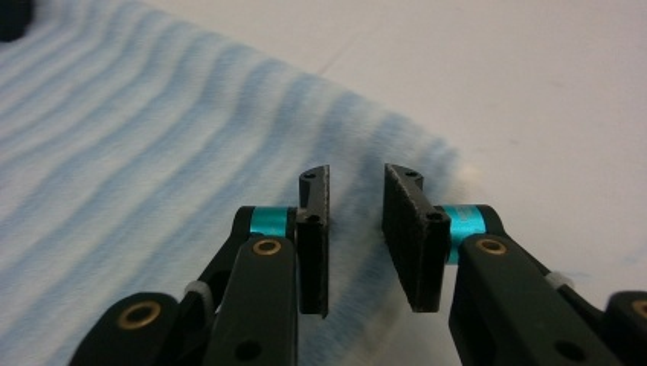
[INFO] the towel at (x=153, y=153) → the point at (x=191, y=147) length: 16 mm
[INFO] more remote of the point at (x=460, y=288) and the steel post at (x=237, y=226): No steel post visible
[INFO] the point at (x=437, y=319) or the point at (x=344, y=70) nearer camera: The point at (x=437, y=319)
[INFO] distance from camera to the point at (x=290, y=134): 128 mm
